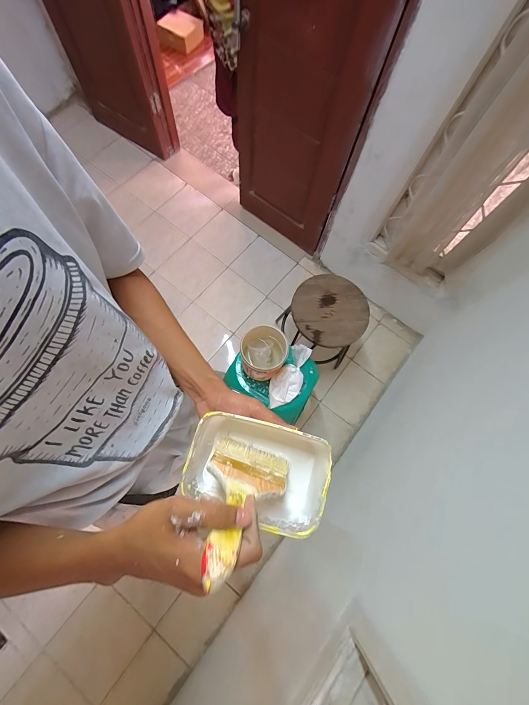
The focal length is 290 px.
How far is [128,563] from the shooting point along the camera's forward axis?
251 millimetres

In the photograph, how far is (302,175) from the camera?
56.81 inches

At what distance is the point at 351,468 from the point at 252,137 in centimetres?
168.1

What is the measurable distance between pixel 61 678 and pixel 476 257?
2.341 m

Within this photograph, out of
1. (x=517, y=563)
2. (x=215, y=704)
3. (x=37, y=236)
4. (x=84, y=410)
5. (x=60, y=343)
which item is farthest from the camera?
(x=215, y=704)

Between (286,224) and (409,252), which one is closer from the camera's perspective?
(409,252)

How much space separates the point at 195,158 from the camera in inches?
79.95

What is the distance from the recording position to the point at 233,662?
1.283m

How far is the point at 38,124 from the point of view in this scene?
23.4 cm

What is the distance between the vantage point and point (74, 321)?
267mm

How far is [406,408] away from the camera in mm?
1508

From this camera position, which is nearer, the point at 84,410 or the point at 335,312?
the point at 84,410

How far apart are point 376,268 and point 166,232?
49.51 inches

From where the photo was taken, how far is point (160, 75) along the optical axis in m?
1.650

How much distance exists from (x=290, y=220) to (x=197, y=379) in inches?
59.02

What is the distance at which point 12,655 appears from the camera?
1.173 metres

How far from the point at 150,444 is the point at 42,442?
138 millimetres

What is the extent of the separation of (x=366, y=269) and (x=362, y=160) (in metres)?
0.538

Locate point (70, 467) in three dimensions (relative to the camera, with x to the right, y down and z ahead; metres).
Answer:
(-0.222, 0.132, 0.333)

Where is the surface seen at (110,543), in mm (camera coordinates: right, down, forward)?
(-136, 169, 257)

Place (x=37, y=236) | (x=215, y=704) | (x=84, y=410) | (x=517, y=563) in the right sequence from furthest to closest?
(x=215, y=704) → (x=517, y=563) → (x=84, y=410) → (x=37, y=236)

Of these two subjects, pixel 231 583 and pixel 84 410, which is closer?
pixel 84 410

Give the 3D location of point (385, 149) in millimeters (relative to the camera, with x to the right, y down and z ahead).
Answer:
(434, -730, 1046)
